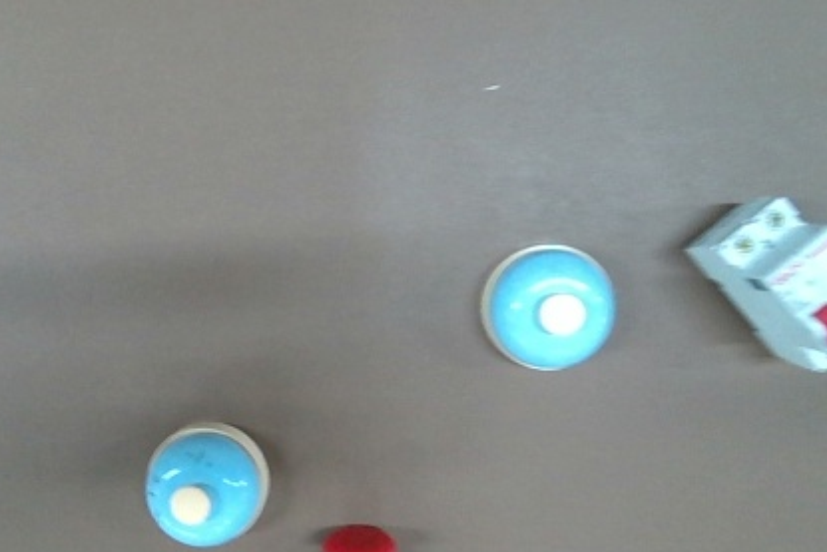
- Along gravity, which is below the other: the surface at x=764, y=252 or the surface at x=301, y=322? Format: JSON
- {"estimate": "surface at x=301, y=322"}
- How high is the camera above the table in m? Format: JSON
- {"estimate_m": 0.403}
